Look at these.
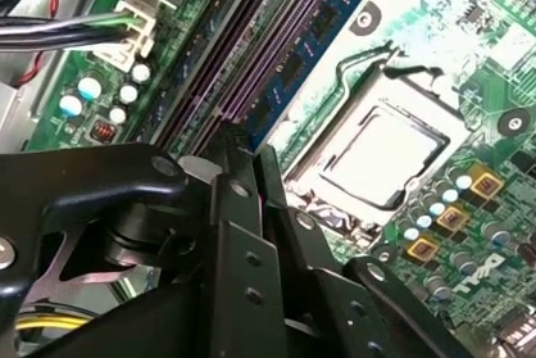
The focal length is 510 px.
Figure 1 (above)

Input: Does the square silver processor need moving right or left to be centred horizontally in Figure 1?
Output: left
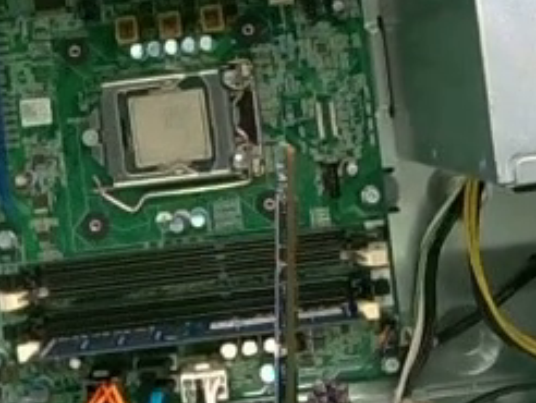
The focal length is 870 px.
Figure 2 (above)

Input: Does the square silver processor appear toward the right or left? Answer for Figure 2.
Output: left
